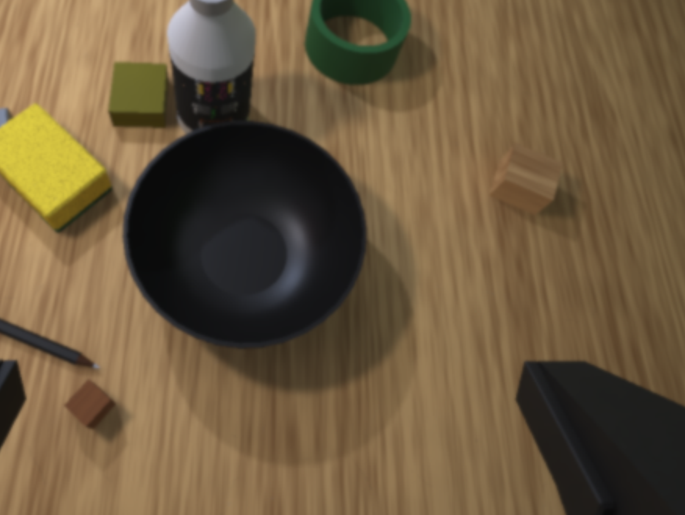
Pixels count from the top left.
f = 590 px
(1) How far does the arm still need to advance before the fingertips are even with the pencil seen at [27, 337]? Round it.
Solution: 25 cm
(2) On which side, left or right, of the fingers is the bowl seen at [244, 234]?
Solution: Left
(3) how far forward along the tool axis is the bottle seen at [211, 54] relative to the finger tips
Round it.
Solution: 33 cm
(4) Along the line the hand is pointing, how far ahead of the fingertips does the block seen at [138, 94] lie? Round it.
Solution: 40 cm
(5) Along the line the hand is pointing, how far ahead of the fingertips does the sponge seen at [46, 166] lie? Round it.
Solution: 33 cm
(6) The block seen at [138, 94], left or right of the fingertips, and how much? Round it.
Solution: 12 cm to the left
(7) Between the spot at pixel [180, 177] and the spot at pixel [560, 324], which sits closer to the tool tip?
Solution: The spot at pixel [180, 177]
(8) How far in the gripper's pointing direction does the block seen at [89, 404] lie beyond the fingertips? Round it.
Solution: 21 cm
